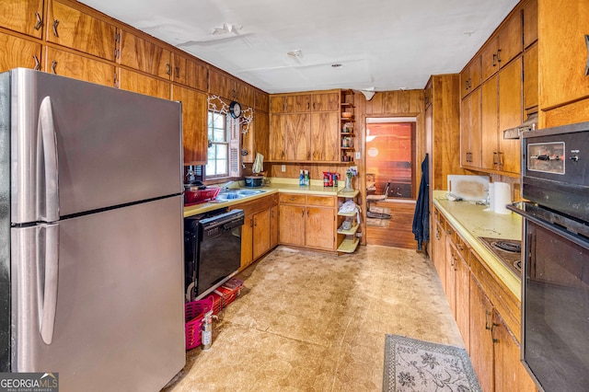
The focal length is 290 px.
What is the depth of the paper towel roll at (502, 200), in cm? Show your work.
Edges: (501, 181), (501, 214)
Real size ≈ 29.3 cm
Apparent size = 214 - 181 = 33 px
Distance from the camera = focal length * real size / apparent size = 290 * 29.3 / 33 = 257.5 cm
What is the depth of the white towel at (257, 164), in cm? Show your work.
Edges: (258, 152), (257, 173)
Real size ≈ 34.0 cm
Apparent size = sqrt((258 - 257)^2 + (173 - 152)^2) = 21 px
Distance from the camera = focal length * real size / apparent size = 290 * 34.0 / 21 = 469.5 cm
